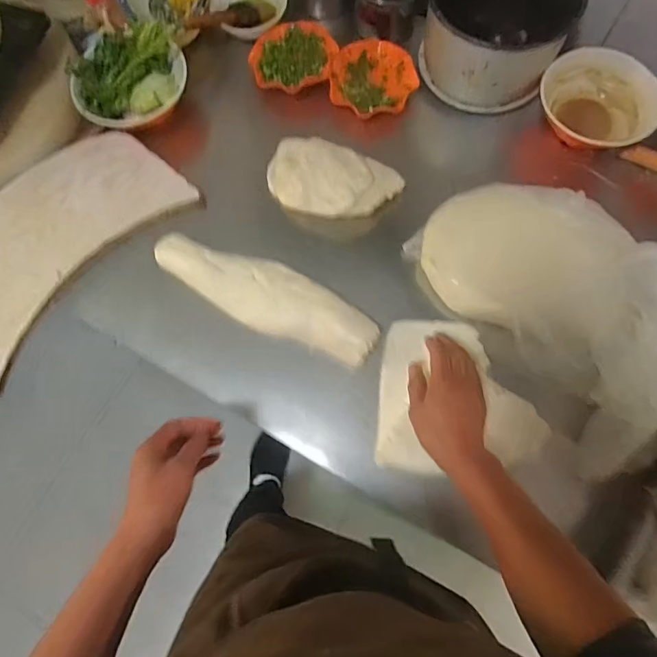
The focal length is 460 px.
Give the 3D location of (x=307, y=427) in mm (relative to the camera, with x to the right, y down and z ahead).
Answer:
(-31, 145, 666)

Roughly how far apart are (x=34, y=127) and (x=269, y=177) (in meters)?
0.422

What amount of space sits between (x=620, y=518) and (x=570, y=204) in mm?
419

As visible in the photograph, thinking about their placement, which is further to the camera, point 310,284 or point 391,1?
point 391,1

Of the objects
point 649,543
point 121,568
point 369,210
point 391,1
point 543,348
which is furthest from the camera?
point 391,1

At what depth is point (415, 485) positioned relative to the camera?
0.630m

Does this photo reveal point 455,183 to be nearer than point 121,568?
No

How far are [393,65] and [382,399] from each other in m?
0.577

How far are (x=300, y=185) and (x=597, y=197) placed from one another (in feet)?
1.669

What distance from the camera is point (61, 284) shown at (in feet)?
2.349

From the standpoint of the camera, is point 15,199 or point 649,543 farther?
point 15,199

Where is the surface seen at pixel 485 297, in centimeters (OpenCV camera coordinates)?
(23.3, -4.6, 68.0)

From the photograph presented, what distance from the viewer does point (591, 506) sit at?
58.8cm

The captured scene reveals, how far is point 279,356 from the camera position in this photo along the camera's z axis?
67.2 cm

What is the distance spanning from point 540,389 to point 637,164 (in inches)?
16.45

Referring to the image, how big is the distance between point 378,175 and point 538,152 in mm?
304

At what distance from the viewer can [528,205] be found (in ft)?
2.196

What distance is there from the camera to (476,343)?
25.80 inches

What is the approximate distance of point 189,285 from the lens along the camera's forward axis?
69.7cm

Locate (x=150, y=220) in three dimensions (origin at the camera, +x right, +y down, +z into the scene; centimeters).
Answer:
(-28.5, -17.3, 73.1)

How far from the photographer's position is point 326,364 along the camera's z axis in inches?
26.40

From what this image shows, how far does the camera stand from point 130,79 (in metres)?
0.755

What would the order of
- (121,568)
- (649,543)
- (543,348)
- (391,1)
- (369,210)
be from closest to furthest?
(121,568), (649,543), (543,348), (369,210), (391,1)
